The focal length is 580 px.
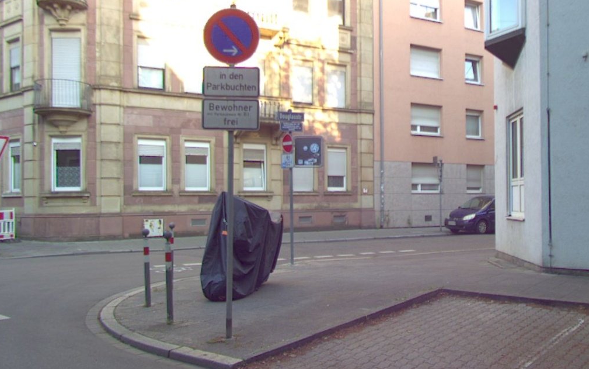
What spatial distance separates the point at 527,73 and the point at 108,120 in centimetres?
1478

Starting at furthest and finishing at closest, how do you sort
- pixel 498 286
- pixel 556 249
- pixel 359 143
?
pixel 359 143, pixel 556 249, pixel 498 286

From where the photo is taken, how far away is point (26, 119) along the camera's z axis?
21040 millimetres

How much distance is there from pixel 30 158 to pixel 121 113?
333 cm

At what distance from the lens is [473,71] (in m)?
30.2

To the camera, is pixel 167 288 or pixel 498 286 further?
pixel 167 288

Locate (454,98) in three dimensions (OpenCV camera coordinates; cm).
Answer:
(794, -411, 2816)

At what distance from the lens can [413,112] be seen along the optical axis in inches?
1076

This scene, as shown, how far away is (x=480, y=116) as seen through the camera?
29226 mm

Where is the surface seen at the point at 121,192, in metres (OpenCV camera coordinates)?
(-5.93, 0.25, 20.96)

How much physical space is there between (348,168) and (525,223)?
48.6ft

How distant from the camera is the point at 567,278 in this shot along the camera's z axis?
9094 millimetres

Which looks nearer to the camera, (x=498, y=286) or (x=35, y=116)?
(x=498, y=286)

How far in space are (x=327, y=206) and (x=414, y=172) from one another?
5111 millimetres

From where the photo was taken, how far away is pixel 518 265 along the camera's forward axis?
11.1 m

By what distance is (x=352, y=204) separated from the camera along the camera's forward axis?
25.4 m

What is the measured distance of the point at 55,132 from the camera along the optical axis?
2047 centimetres

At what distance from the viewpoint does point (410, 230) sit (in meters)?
26.1

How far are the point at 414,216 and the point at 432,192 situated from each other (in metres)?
1.75

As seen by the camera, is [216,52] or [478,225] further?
[478,225]

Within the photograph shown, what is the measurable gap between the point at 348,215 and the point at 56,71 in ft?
40.8

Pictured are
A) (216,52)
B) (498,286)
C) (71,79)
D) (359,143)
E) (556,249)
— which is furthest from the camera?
(359,143)

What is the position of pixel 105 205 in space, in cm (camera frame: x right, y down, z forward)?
(-639, 69, 2062)
